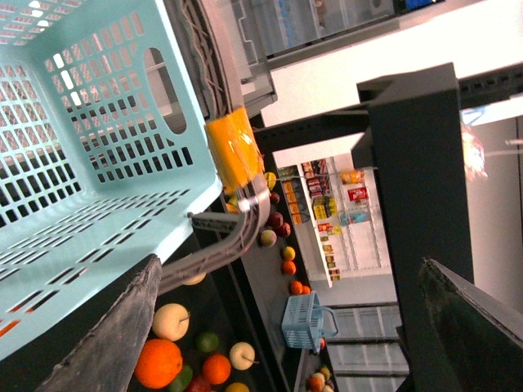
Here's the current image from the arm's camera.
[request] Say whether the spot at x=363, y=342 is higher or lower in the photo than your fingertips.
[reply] lower
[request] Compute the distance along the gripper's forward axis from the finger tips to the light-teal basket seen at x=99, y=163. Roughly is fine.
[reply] 33 cm
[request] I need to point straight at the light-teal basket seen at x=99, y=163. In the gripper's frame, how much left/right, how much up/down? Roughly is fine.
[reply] left by 23 cm and down by 11 cm
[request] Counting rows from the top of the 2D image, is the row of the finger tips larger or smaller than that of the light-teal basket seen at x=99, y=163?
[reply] larger
